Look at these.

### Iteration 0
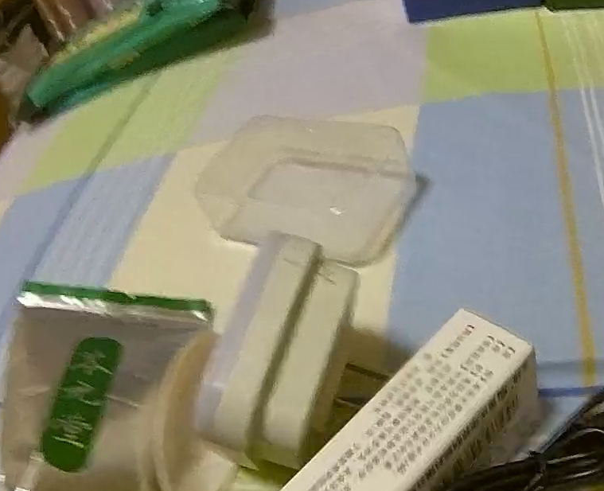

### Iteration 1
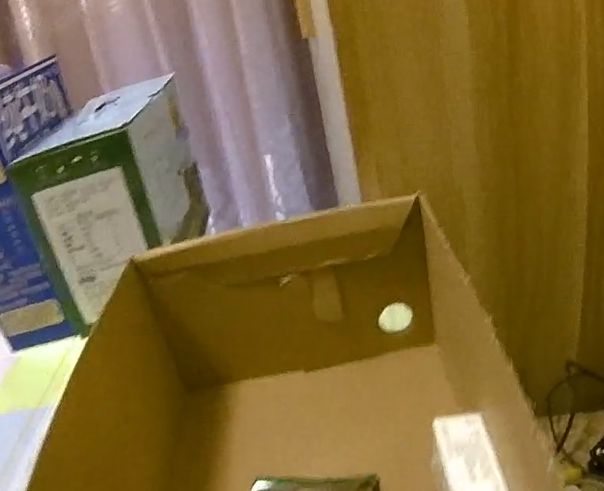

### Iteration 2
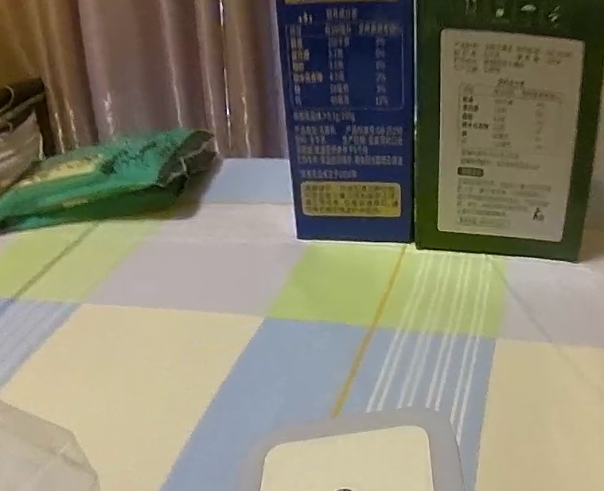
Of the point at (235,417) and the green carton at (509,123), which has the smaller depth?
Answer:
The point at (235,417).
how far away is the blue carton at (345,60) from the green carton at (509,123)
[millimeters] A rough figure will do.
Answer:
116 millimetres.
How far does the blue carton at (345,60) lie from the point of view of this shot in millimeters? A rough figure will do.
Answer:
393 millimetres.
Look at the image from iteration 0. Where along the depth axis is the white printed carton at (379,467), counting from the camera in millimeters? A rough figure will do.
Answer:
136 millimetres.
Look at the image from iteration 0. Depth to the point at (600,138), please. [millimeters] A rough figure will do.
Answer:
246 millimetres.
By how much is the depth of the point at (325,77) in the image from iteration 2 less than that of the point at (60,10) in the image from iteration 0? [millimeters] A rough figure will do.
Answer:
934 millimetres.
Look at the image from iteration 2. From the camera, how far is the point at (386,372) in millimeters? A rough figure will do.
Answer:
320 millimetres.
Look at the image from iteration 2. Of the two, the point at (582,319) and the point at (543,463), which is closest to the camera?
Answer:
The point at (543,463).
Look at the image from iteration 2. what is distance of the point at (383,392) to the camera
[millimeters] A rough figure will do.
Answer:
306 millimetres.
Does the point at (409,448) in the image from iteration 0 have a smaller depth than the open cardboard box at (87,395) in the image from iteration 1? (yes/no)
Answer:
Yes.
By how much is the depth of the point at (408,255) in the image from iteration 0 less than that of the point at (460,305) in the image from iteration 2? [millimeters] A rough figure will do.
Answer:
139 millimetres.
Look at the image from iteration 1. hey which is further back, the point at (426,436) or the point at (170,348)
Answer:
The point at (170,348).
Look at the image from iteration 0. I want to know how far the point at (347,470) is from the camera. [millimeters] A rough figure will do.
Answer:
138 millimetres.
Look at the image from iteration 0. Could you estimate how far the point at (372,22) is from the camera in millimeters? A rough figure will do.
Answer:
398 millimetres.
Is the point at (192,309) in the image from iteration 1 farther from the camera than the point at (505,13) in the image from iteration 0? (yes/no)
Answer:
Yes.
